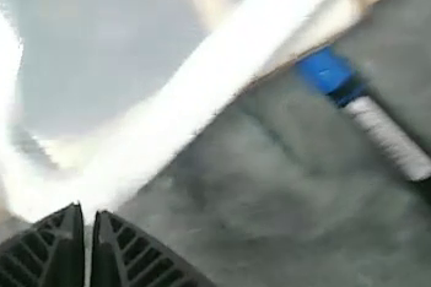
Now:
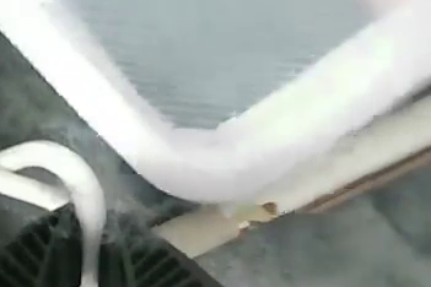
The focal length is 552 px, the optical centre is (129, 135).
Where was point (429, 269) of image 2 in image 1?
[316, 192]
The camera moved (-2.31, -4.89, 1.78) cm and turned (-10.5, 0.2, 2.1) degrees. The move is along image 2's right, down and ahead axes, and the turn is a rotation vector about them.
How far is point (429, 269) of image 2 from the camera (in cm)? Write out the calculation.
Same point in image 1: (316, 192)
Lens distortion: small
Corrected for the turn = (316, 192) rotated by (10.5, -0.2, -2.1) degrees = (314, 84)
Disparity in y = 84 - 269 = -185 px
Pixels from centre = 84 - 135 = -51 px
Depth = (focal length * move down - pixels from centre * move ahead) / disparity = (552 * (-4.89) - (-51) * 1.78) / (-185) = (-2699.28 - (-90.78)) / (-185) = -2608.5 / (-185) = 14.1 cm
